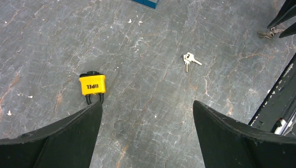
Between the spot at (x=218, y=53) and the yellow padlock at pixel (x=92, y=85), the distance is 0.290 m.
Judging by eye, the yellow padlock at pixel (x=92, y=85) is 0.306 m from the camera.
The distance between the lens and the spot at (x=147, y=100) is 0.332 m.
The distance between the lens and the spot at (x=179, y=15) is 0.387 m.
Of the spot at (x=189, y=59) and the spot at (x=222, y=150), the lower depth value goes to the spot at (x=222, y=150).
The straight-line distance between the spot at (x=189, y=59) and the spot at (x=179, y=15) is 0.116 m.
